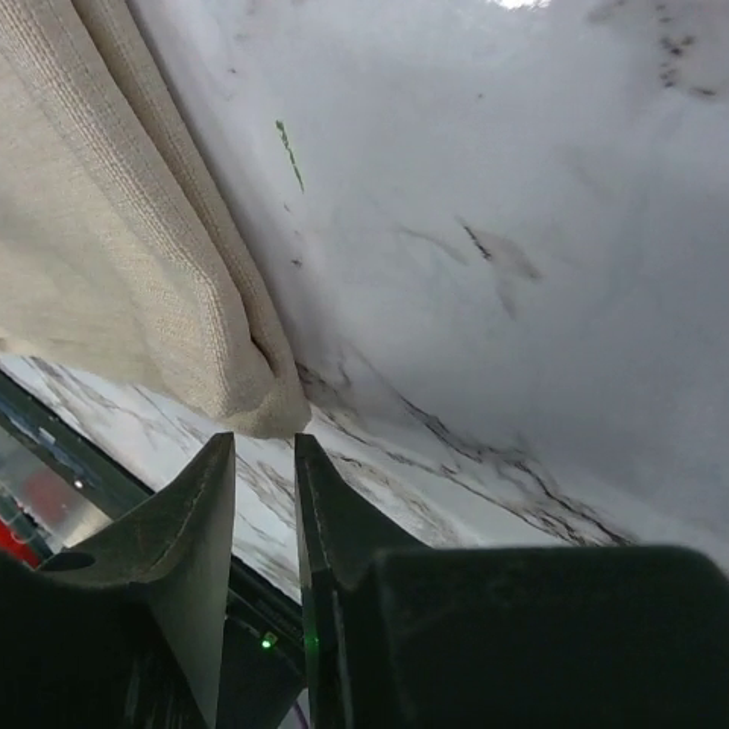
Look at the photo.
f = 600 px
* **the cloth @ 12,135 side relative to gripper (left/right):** left
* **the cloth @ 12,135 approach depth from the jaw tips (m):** 0.066
